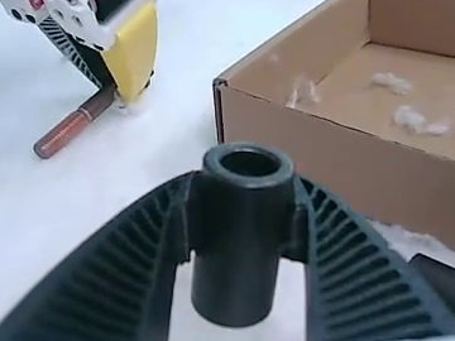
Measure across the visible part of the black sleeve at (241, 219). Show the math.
Real size ~ 4.2 cm
Opposite edges: (241, 144), (241, 327)
Apparent size = 327 - 144 = 183 px
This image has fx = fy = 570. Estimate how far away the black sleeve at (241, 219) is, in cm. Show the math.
Distance = focal length * real size / apparent size = 570 * 4.2 / 183 = 13.1 cm
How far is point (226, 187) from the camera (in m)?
0.12
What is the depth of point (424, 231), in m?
0.21
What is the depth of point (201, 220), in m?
0.13
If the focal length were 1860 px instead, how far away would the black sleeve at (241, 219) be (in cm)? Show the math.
Distance = focal length * real size / apparent size = 1860 * 4.2 / 183 = 42.7 cm
